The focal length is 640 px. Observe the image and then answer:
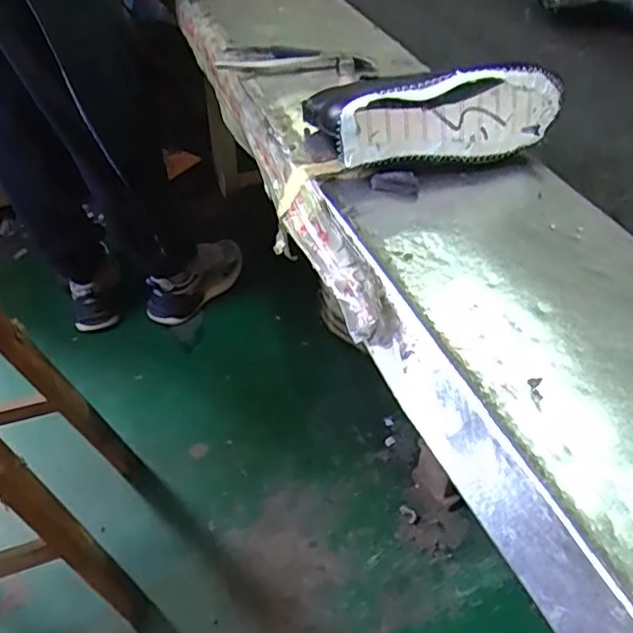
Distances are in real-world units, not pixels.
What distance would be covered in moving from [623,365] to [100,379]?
3.564ft

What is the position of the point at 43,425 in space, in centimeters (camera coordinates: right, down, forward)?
(-43.7, 17.4, 101.7)

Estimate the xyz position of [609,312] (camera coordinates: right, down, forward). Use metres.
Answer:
(0.222, -0.003, 0.481)

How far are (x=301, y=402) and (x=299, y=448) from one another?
5.01 inches

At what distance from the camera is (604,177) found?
68.9 centimetres

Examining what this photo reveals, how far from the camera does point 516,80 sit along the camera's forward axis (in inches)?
23.21

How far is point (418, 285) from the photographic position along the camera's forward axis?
1.694ft

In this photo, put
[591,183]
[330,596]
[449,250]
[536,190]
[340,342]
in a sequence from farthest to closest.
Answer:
[340,342] → [330,596] → [591,183] → [536,190] → [449,250]

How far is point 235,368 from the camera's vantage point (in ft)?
4.483

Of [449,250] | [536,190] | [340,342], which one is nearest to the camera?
[449,250]

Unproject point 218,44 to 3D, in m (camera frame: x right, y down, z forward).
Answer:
(-0.131, -0.365, 0.853)

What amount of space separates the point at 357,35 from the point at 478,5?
1.086 feet

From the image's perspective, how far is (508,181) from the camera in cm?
62.8

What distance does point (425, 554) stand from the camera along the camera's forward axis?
107.8 cm

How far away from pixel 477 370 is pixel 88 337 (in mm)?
1139

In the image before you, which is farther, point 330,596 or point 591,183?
point 330,596

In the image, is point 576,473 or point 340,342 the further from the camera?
point 340,342

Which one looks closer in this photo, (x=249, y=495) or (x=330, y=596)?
(x=330, y=596)

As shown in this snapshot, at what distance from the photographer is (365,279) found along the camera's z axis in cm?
52.8

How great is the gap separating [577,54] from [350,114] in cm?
51.6

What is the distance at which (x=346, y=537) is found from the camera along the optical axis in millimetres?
1100

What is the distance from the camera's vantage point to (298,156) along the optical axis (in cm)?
65.6

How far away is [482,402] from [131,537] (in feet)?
2.889
